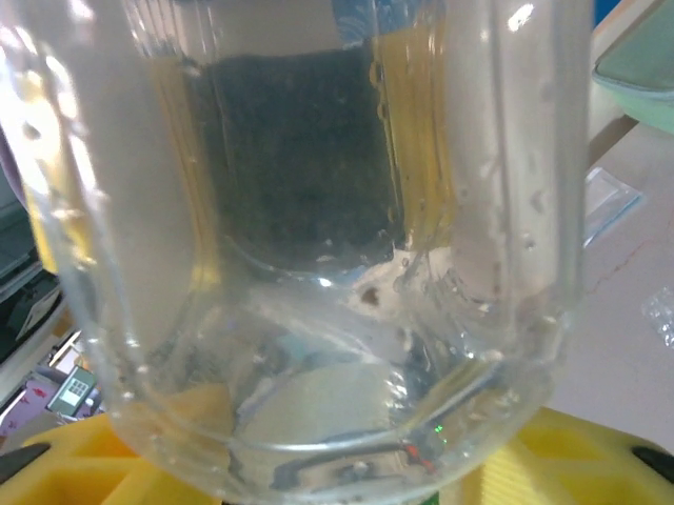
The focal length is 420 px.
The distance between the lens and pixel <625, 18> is 59 cm.
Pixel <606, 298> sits 47 cm from the camera.
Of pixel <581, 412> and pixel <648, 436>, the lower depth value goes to pixel <648, 436>.
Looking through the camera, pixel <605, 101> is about 64 cm away.
